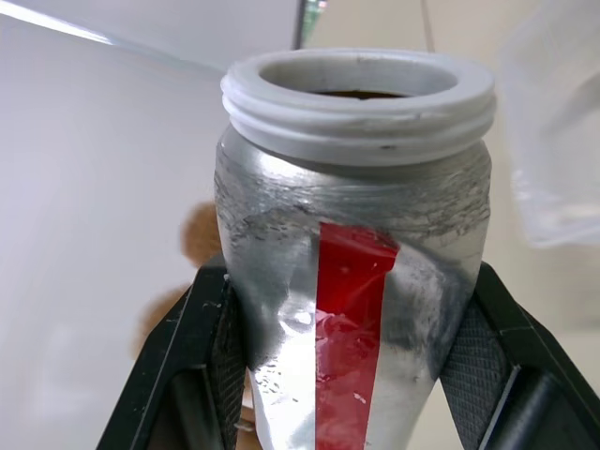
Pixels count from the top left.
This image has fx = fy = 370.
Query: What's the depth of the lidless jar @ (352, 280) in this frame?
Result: 5.8 cm
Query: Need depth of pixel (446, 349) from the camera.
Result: 7.3 cm
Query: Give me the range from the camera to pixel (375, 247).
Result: 5.6 cm
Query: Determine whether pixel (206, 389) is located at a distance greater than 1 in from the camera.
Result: Yes
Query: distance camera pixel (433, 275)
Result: 6.1 cm
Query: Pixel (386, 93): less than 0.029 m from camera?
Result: No
